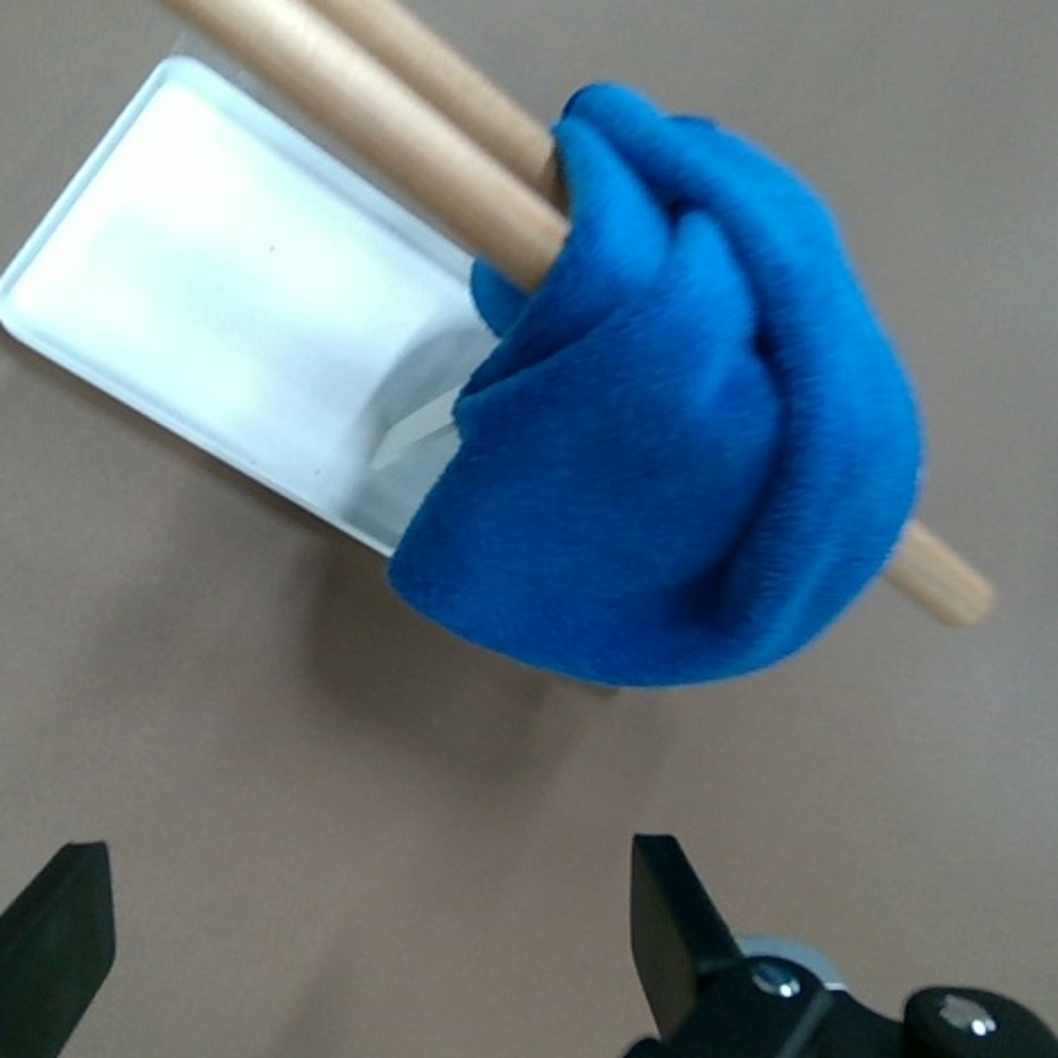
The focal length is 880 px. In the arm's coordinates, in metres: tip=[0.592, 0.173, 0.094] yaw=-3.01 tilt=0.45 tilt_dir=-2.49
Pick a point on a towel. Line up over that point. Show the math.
Towel: at (678, 481)
Spot straight below the gripper: (261, 777)
Offset right in the image ≈ 0.058 m
Offset up in the image ≈ 0.071 m
Image right, in the arm's axes = (cos(yaw), sin(yaw)) = (cos(-3.01), sin(-3.01)) = (-0.991, -0.131)
Image up, in the arm's axes = (-sin(yaw), cos(yaw)) = (0.131, -0.991)
Move = offset right * image right + offset up * image up = 0.058 * (-0.991, -0.131) + 0.071 * (0.131, -0.991) = (-0.048, -0.078) m
Target = tip + move = (0.592, 0.173) + (-0.048, -0.078) = (0.544, 0.095) m
Length of the move = sqrt((-0.048)^2 + (-0.078)^2) = 0.092 m
Lined up already (within 0.02 m)? 0.092 >= 0.02, so no
